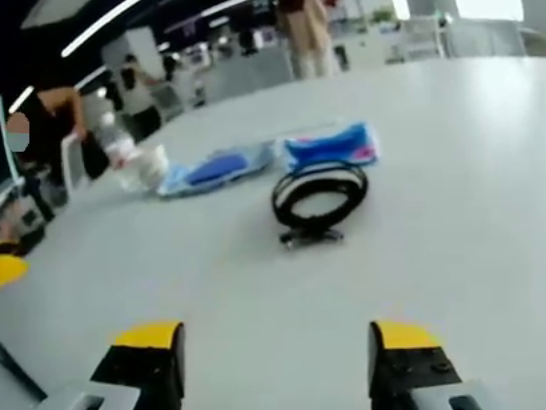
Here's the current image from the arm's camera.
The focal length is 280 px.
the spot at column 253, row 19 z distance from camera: 117.2in.
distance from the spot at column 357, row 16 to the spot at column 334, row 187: 224.5in.
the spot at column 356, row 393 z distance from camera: 5.7in.
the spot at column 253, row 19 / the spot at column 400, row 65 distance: 112.9in.
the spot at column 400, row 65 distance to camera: 34.3in.
